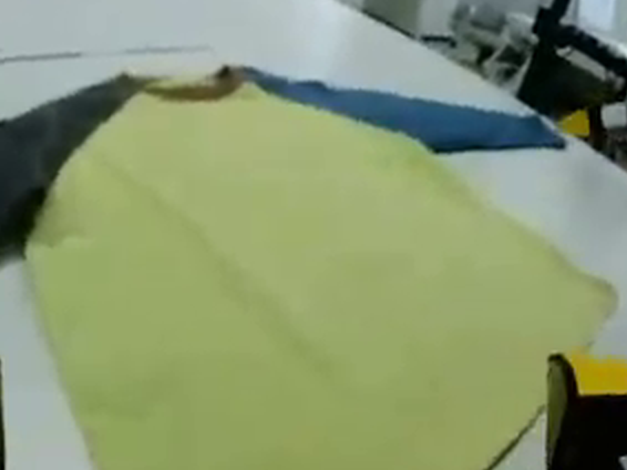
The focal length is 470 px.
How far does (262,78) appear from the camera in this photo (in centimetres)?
49.3

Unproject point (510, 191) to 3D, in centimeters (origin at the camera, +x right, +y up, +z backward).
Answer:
(19.7, 3.8, -43.8)

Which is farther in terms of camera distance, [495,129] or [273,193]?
[495,129]

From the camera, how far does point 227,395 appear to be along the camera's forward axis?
0.21 meters

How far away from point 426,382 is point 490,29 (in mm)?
3402

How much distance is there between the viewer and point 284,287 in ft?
0.90

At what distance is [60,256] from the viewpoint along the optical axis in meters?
0.24

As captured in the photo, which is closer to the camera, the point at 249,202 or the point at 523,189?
the point at 249,202

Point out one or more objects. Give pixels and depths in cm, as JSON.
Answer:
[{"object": "blue sleeve", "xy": [419, 114], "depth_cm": 52.6}, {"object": "shirt", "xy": [275, 284], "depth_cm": 27.2}]

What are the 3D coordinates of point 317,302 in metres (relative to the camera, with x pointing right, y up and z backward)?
(0.003, -0.039, -0.270)

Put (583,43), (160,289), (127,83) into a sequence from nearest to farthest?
1. (160,289)
2. (127,83)
3. (583,43)

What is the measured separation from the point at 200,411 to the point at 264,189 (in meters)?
0.18

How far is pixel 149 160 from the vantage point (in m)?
0.33

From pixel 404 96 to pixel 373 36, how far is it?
11.41 inches

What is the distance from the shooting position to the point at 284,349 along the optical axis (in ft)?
0.78

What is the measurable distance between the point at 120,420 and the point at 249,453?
0.06 meters

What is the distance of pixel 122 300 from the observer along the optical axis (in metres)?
0.23

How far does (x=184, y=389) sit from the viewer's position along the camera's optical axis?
0.20m
